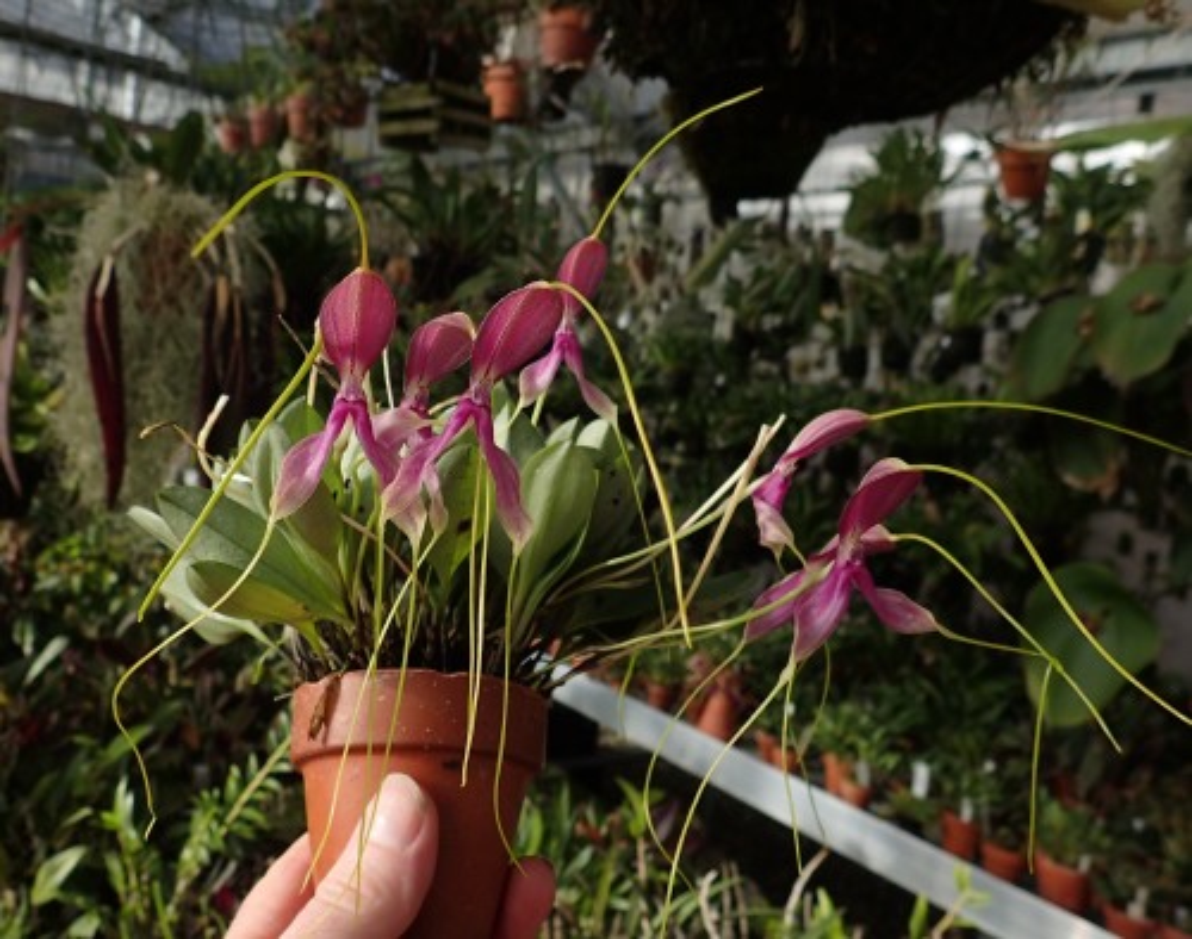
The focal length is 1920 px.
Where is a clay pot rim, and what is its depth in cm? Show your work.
Pixel: (420, 737)
Opposite edges: (294, 713), (544, 718)
Span in pixels = sqrt((544 - 294)^2 + (718 - 713)^2) = 250 px
Physical span: about 6.2 cm
Distance = focal length * physical span / span in pixels = 1920 * 6.2 / 250 = 47.6 cm
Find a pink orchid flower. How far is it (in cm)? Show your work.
Pixel: (477, 413)
Opposite edges: (416, 542), (539, 282)
Span in pixels = sqrt((539 - 416)^2 + (542 - 282)^2) = 288 px
Physical span: about 6.4 cm
Distance = focal length * physical span / span in pixels = 1920 * 6.4 / 288 = 42.7 cm
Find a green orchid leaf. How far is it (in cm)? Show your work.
Pixel: (244, 544)
Opposite edges: (160, 494), (344, 611)
Span in pixels = sqrt((344 - 160)^2 + (611 - 494)^2) = 218 px
Physical span: about 5.4 cm
Distance = focal length * physical span / span in pixels = 1920 * 5.4 / 218 = 47.6 cm
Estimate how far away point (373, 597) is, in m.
0.484
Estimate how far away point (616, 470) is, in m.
0.498
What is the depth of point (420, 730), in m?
0.472
